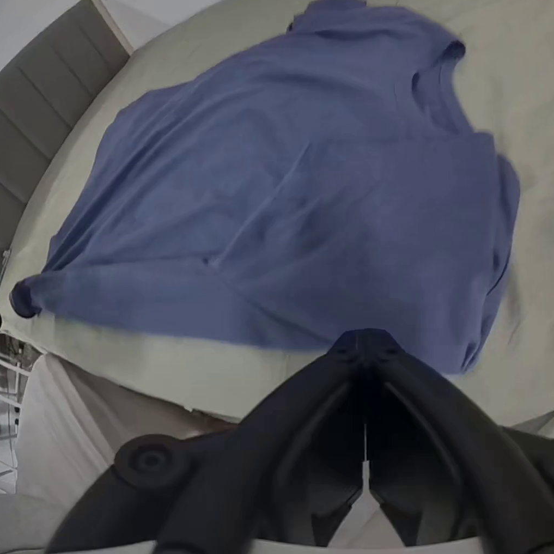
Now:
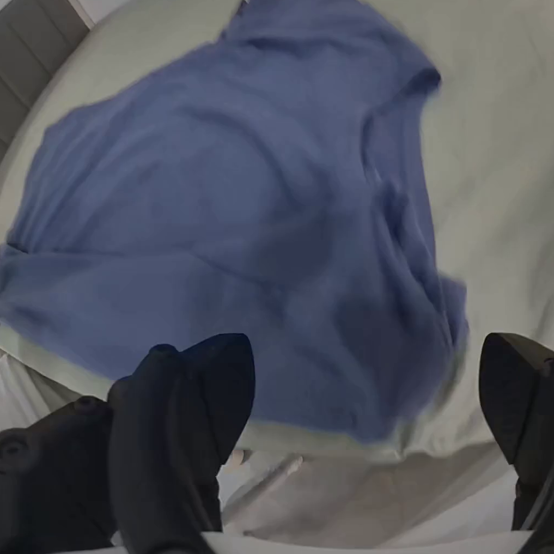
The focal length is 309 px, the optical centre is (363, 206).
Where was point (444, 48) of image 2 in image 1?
[480, 67]
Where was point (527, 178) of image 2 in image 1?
out of view
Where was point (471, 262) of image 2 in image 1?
[515, 250]
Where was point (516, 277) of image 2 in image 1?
out of view
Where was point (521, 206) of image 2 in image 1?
out of view
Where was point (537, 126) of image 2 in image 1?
out of view
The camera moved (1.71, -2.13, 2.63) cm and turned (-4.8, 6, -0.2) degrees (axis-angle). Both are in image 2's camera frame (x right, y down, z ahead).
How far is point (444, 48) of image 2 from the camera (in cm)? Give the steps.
Match in image 1: (480, 67)
Lens distortion: too large to triangulate
Depth ≈ 27.9 cm
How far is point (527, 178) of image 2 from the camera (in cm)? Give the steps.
Match in image 1: out of view, so can't triangulate
Depth ≈ 20.3 cm
